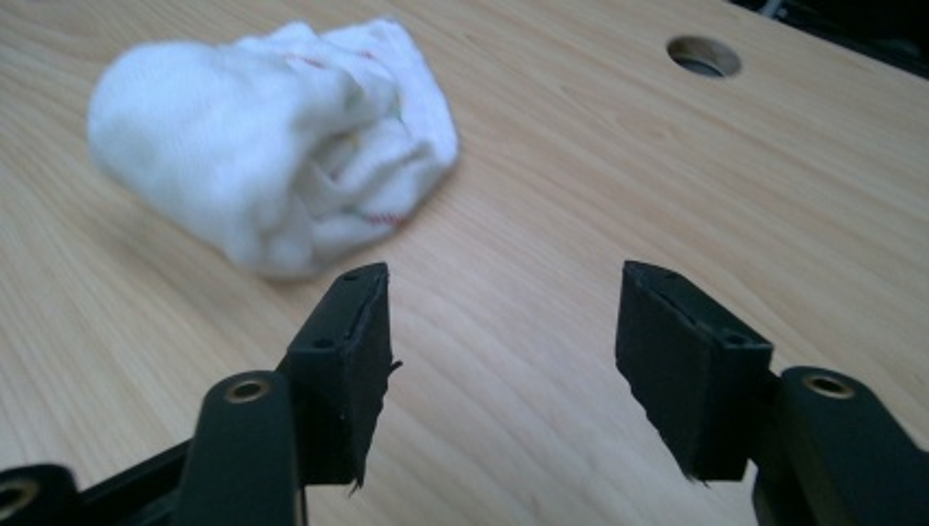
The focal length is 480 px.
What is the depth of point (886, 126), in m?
0.283
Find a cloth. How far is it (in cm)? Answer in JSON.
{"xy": [272, 154], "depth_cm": 16.9}
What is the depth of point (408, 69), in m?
0.252
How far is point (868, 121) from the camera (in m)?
0.284
